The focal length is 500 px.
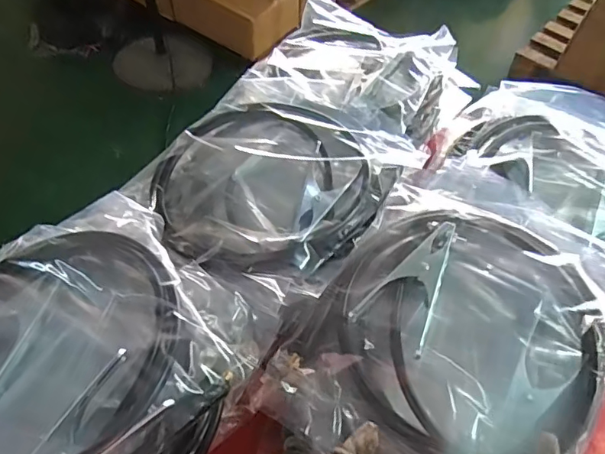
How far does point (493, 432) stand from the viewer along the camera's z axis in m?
0.395

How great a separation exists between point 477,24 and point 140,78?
5.622 ft

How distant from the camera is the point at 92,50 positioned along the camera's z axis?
1793mm

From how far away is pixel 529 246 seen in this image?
0.481m

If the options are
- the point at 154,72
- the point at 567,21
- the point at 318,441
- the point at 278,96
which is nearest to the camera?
the point at 318,441

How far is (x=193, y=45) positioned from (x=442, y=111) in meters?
1.345

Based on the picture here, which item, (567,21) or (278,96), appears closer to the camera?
(278,96)

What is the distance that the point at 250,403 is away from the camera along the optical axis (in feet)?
1.510

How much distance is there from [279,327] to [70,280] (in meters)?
0.189

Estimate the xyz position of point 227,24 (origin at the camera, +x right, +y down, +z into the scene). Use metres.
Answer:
(-0.268, -0.723, 1.794)

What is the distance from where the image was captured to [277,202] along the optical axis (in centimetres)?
55.2

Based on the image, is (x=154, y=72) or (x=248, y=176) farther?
(x=154, y=72)

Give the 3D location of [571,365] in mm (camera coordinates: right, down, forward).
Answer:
(225, 116, 421)

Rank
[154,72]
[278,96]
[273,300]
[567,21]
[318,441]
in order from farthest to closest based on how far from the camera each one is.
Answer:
[567,21] > [154,72] > [278,96] > [273,300] > [318,441]

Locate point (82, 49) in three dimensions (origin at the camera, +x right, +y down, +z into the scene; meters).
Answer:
(-0.780, -0.631, 1.788)

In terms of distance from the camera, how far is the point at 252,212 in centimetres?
51.0

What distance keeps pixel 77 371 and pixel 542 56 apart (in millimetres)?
1994

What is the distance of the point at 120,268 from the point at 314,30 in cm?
46.9

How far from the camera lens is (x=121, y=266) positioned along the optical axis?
476mm

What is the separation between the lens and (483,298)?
486 millimetres

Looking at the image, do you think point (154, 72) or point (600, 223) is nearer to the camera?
point (600, 223)

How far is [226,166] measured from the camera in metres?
0.546

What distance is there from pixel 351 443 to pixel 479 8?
2.619 meters
